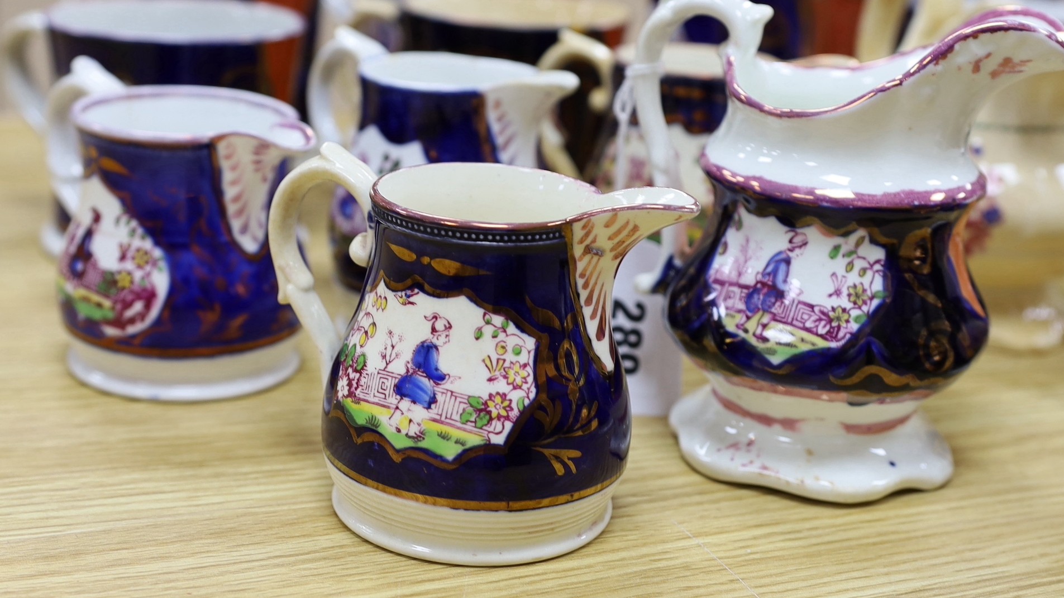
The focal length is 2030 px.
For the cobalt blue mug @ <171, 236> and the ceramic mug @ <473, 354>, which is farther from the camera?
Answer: The cobalt blue mug
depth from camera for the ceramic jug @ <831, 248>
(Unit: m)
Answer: 0.585 m
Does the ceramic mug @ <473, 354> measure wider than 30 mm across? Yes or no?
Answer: Yes
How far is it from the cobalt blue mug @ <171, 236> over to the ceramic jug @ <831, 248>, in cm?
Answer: 20.5 cm
